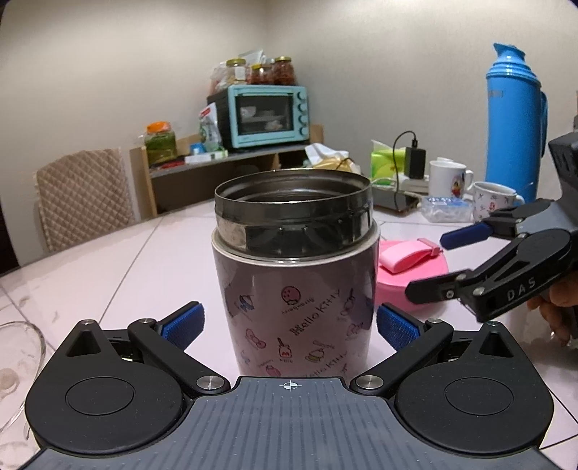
Say the depth of the surface at <423, 210>. A rough figure will do. Don't use digits.
=> Forty-three centimetres.
What's the camera depth reading for the surface at <173, 249>? A rough figure will do. Don't use digits.
=> Thirty-eight centimetres.
The surface at <158, 170> and the surface at <321, 65>: which of them is farther from the lens?
=> The surface at <321, 65>.
depth from camera for the surface at <114, 271>
A rough figure will do. Don't use digits.
=> Thirty-two centimetres.
Where along the depth axis is the surface at <284, 393>, counting from the camera? A rough figure will do. Don't use digits.
=> Six centimetres.
Distance of the surface at <173, 249> relative to the surface at <423, 210>? A rough figure will do. Don't use digits.
=> Forty-two centimetres.
